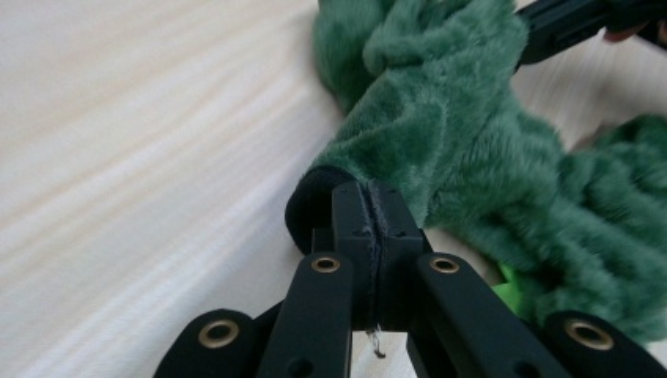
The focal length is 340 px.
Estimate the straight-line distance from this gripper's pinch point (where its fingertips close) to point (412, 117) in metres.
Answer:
0.045

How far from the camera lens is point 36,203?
14.2 centimetres

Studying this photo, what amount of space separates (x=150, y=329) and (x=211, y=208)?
54mm

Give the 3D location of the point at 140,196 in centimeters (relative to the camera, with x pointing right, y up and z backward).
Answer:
(-8.6, -0.3, -15.2)

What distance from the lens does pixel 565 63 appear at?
0.267 metres

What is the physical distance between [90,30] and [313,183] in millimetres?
186

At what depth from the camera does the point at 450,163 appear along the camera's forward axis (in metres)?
0.145

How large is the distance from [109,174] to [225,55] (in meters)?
0.098

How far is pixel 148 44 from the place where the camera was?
7.90 inches

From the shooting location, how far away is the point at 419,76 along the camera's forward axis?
14.0 cm

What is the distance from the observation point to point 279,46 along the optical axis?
0.719ft

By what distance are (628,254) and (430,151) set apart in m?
0.103

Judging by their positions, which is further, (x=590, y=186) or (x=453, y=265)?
(x=590, y=186)

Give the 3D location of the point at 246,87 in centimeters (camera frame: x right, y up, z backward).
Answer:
(-5.0, 5.9, -19.6)

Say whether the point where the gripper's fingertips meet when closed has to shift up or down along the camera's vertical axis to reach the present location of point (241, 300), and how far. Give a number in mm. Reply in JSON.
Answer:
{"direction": "down", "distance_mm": 37}

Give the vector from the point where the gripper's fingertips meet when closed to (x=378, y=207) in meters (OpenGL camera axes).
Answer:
(0.002, 0.003, 0.023)

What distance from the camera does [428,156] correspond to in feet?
0.405

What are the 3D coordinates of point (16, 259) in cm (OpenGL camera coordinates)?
(-12.2, -2.7, -13.0)

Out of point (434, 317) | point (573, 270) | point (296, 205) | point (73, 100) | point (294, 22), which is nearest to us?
point (434, 317)

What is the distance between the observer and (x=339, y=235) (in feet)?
0.260

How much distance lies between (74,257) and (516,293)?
18.9 cm

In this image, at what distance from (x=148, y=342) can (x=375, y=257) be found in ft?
0.319

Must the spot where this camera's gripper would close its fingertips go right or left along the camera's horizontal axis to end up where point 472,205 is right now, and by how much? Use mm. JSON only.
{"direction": "right", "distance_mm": 52}

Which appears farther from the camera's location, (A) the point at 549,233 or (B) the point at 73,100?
(B) the point at 73,100

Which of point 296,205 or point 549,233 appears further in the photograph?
point 549,233

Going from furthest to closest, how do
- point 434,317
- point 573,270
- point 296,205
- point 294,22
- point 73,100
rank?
point 294,22 → point 73,100 → point 573,270 → point 296,205 → point 434,317

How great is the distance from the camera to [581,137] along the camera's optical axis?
0.741 ft
